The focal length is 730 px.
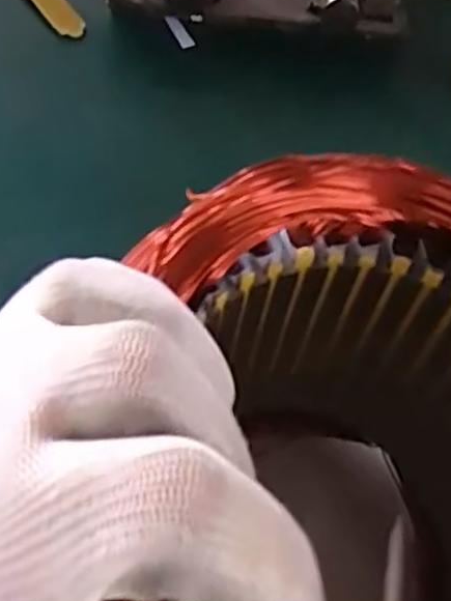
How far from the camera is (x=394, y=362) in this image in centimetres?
24.9

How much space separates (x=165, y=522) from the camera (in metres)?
0.114

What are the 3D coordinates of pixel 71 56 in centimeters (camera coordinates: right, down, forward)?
(-10.1, -15.7, 44.8)

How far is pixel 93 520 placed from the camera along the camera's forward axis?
117mm

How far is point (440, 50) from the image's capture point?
463 mm

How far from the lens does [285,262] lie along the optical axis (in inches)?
8.14

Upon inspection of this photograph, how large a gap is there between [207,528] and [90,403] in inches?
1.12

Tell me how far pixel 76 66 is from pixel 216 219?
0.315m

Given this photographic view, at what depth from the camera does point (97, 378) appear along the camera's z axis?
12.8cm

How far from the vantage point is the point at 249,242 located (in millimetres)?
184

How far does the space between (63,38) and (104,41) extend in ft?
0.088

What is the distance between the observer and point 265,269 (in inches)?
8.13

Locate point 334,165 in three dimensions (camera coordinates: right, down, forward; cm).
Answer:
(2.7, -3.4, 17.9)

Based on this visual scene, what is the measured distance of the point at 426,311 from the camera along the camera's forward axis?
221 millimetres

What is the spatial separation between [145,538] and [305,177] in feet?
0.313

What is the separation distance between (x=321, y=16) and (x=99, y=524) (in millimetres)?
391

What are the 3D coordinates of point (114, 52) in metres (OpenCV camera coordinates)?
(-0.073, -0.163, 0.456)
